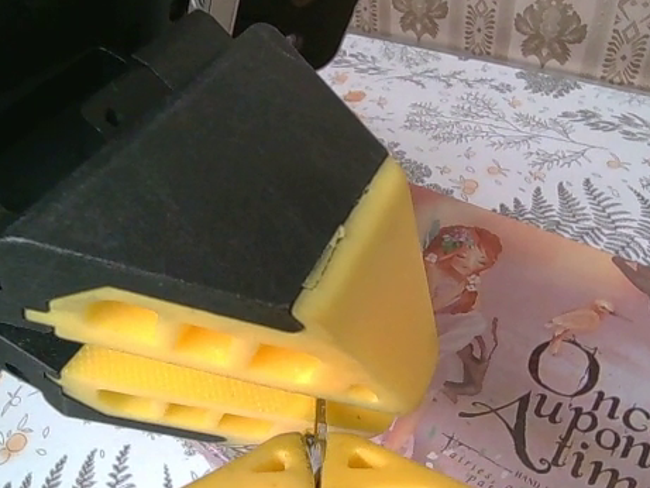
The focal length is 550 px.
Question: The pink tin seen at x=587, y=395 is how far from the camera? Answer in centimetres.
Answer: 21.5

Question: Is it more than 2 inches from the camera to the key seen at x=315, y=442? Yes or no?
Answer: yes

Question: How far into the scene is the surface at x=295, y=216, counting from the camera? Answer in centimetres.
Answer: 7.7

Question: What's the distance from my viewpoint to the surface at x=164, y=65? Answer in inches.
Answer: 3.5

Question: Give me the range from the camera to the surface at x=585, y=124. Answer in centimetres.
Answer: 46.4

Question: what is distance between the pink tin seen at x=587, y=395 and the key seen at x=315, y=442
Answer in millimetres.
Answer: 167

